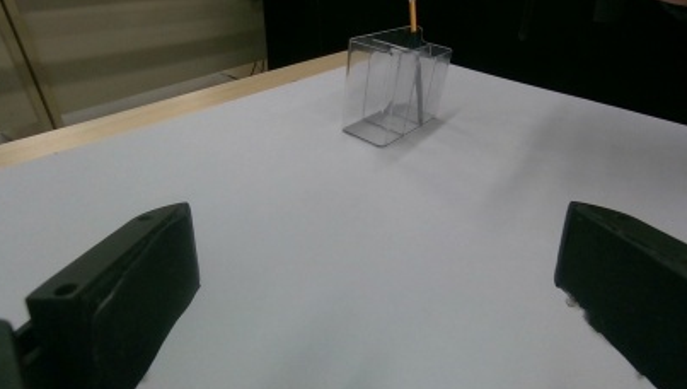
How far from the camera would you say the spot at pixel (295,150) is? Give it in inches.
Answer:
14.9
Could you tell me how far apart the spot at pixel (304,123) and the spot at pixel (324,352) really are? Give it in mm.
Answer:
286
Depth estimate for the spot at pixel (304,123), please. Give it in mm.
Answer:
432
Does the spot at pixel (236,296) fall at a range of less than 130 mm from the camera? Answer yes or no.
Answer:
no
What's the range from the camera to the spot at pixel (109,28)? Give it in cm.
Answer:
129.2
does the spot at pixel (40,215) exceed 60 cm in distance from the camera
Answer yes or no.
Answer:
no
